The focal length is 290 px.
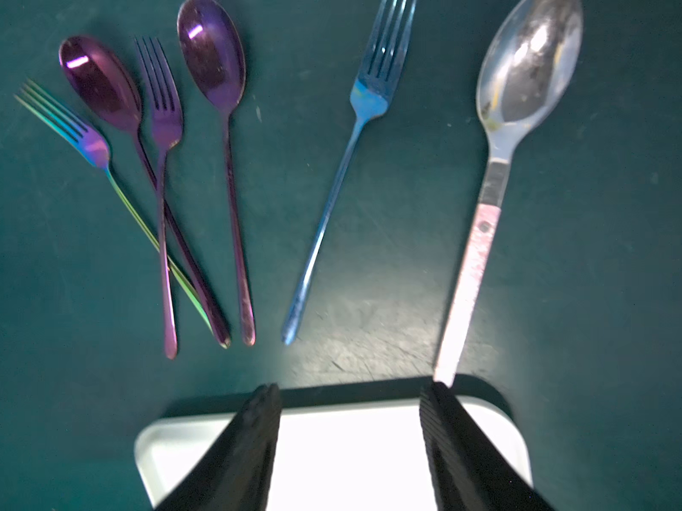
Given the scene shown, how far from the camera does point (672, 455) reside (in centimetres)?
18.3

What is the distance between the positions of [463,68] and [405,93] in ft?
0.111

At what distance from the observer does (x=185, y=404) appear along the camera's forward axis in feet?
0.803

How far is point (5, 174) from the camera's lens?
0.230m

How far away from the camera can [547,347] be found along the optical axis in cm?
18.3

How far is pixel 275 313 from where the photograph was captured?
212 millimetres

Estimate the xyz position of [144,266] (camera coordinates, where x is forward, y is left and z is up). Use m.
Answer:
(0.224, 0.153, -0.008)

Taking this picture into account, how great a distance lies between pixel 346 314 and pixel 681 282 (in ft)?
0.644

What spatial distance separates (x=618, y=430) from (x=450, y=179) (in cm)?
18.7

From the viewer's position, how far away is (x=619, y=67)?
0.485 ft

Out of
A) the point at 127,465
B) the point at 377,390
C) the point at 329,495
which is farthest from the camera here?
the point at 127,465

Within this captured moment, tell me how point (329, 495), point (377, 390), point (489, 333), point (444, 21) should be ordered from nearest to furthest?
point (444, 21) < point (489, 333) < point (377, 390) < point (329, 495)

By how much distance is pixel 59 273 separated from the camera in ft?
0.789

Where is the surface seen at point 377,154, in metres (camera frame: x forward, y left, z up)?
(0.178, -0.023, 0.059)

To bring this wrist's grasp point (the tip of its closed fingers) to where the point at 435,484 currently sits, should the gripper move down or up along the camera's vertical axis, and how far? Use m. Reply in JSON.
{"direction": "down", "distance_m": 0.019}

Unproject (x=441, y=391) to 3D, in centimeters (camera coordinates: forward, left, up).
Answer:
(9.1, -3.2, -4.0)

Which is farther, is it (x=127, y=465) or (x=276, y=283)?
(x=127, y=465)

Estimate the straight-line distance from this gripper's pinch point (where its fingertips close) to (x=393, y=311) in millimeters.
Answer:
106

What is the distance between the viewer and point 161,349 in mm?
237

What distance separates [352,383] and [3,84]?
1.099 feet

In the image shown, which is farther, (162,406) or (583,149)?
(162,406)

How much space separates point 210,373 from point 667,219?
1.034ft

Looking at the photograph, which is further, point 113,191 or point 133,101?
point 113,191

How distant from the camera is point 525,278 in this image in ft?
0.582

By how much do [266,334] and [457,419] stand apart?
166 mm

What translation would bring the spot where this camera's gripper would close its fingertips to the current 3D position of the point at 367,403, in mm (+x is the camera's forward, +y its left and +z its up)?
(116, -14, -52)

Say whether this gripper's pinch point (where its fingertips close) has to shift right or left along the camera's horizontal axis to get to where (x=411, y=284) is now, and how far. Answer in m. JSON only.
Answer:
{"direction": "right", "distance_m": 0.041}
